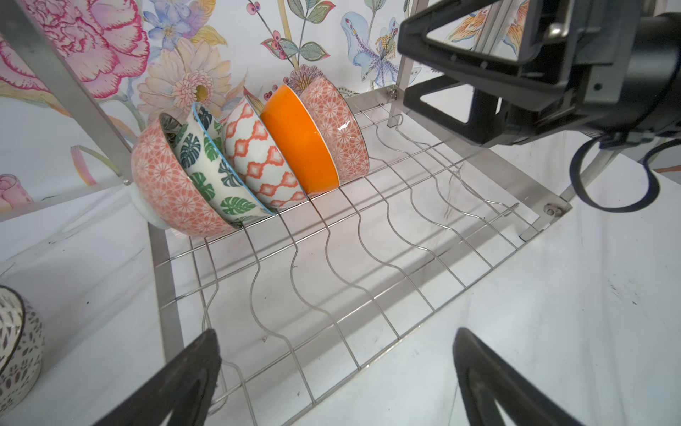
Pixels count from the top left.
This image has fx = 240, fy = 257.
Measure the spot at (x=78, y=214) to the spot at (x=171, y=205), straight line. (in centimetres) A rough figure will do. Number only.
24

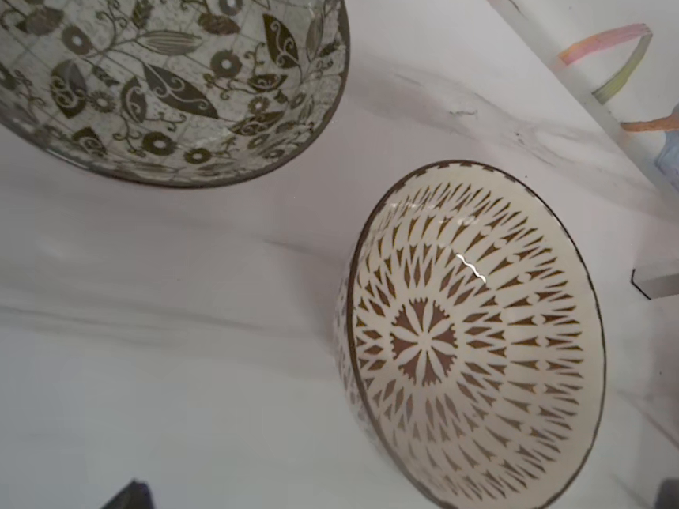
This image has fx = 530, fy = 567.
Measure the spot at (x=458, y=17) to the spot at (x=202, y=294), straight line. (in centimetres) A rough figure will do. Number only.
21

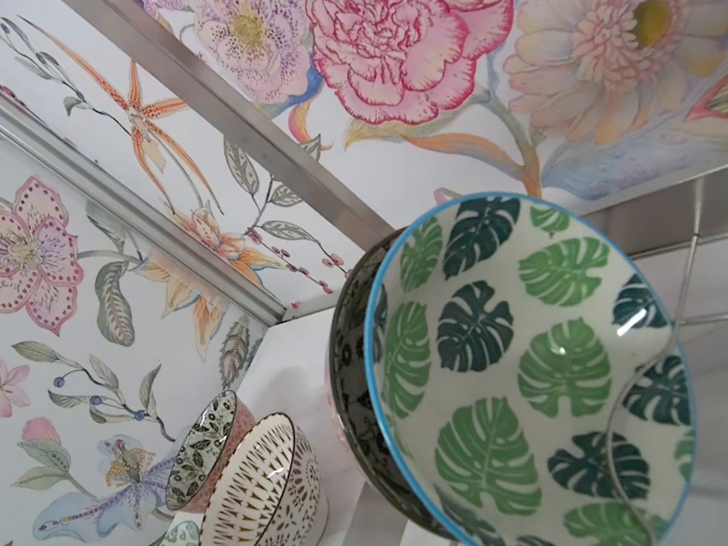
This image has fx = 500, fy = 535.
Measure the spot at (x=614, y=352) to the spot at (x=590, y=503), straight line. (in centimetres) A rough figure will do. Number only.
6

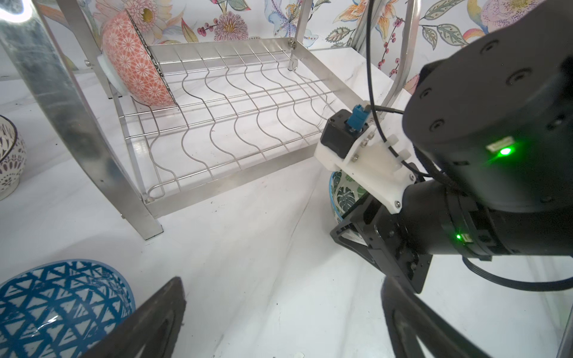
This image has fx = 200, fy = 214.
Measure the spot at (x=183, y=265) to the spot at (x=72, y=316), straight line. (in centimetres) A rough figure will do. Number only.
9

